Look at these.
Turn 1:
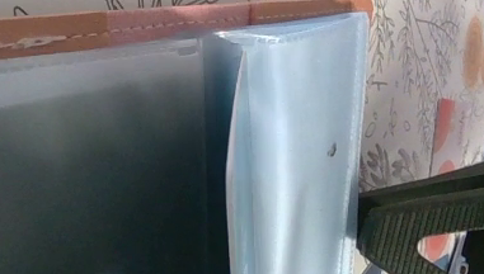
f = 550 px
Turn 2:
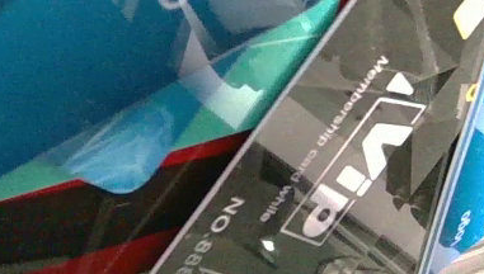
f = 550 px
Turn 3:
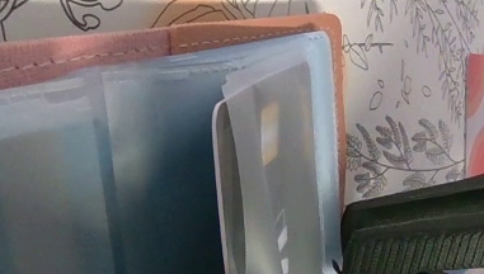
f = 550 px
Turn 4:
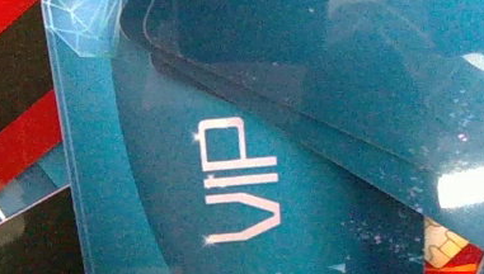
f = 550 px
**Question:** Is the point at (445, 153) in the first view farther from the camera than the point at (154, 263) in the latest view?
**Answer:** yes

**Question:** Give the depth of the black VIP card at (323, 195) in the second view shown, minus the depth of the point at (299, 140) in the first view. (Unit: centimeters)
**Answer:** -4.2 centimeters

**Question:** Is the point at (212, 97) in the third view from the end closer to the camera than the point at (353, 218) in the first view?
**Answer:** yes

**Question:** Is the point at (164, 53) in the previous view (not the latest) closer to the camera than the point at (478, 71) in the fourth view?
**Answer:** no

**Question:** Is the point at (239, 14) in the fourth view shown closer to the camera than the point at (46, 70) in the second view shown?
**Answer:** no

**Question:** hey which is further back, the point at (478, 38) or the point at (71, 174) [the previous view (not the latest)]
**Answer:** the point at (478, 38)

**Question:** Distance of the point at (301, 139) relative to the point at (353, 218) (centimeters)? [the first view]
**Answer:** ~5.0 centimeters

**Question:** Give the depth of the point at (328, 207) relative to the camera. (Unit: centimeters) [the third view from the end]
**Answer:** ~9.2 centimeters

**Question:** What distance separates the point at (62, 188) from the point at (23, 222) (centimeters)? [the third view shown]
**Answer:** ~0.8 centimeters

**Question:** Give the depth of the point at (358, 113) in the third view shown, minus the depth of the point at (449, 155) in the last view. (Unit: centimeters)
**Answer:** 8.0 centimeters

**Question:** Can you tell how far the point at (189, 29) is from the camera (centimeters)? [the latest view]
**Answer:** ~7.7 centimeters

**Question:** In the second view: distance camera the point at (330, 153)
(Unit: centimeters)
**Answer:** ~8.3 centimeters

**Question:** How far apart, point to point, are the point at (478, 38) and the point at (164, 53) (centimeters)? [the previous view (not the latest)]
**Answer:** ~18.3 centimeters

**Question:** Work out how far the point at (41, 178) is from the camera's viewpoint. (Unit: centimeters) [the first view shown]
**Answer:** ~8.3 centimeters

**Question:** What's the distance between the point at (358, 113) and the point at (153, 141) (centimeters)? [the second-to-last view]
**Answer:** ~8.4 centimeters

